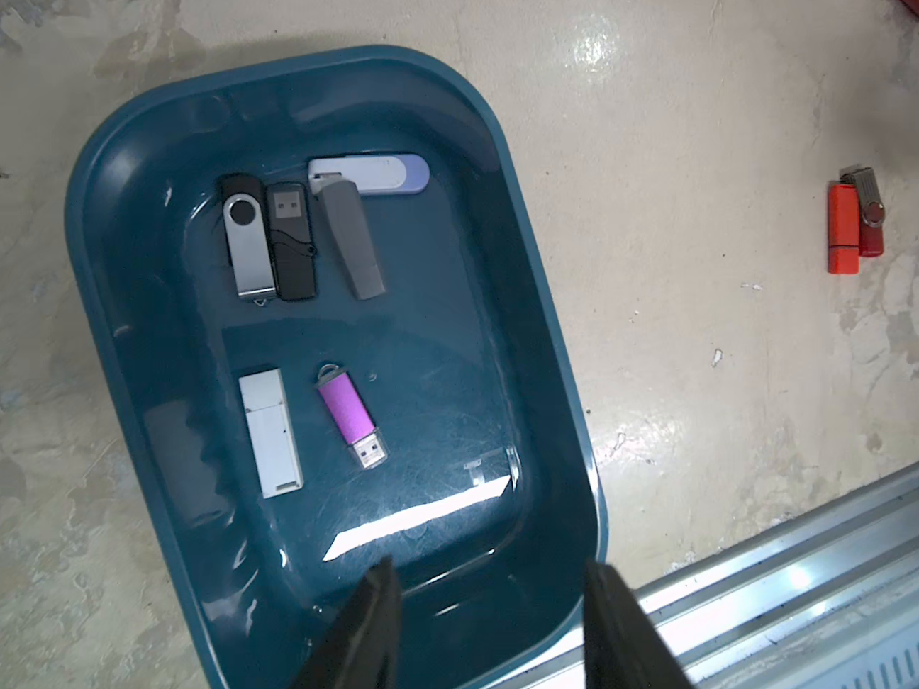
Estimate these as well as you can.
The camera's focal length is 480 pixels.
1. Quick check: fingertips to the purple usb flash drive, along the approach axis, how far?
(A) 0.067 m (B) 0.132 m
B
2. What lateral offset do the fingertips have to make up to be aligned with the purple usb flash drive?
(A) right 0.078 m (B) left 0.078 m
B
